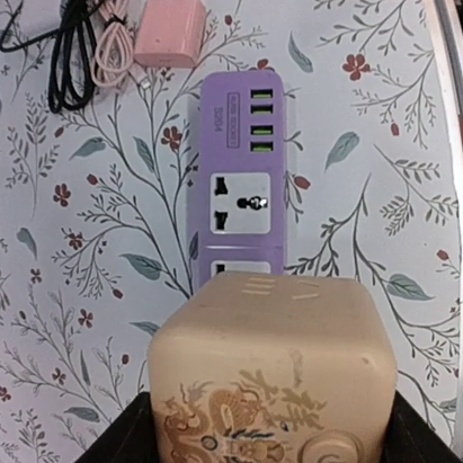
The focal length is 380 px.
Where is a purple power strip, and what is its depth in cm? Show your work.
Position in the image: (238, 214)
Endpoints: (197, 178), (283, 178)
Apparent size = 283 - 197 = 86 px
Real size ≈ 4.9 cm
Distance from the camera = focal length · real size / apparent size = 380 · 4.9 / 86 = 21.7 cm
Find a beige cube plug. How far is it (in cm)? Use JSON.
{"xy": [273, 370], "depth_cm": 7.3}
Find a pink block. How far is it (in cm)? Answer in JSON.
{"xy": [170, 35], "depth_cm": 22.3}
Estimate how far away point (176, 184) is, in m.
0.249
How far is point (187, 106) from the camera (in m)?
0.248
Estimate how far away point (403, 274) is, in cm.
23.6
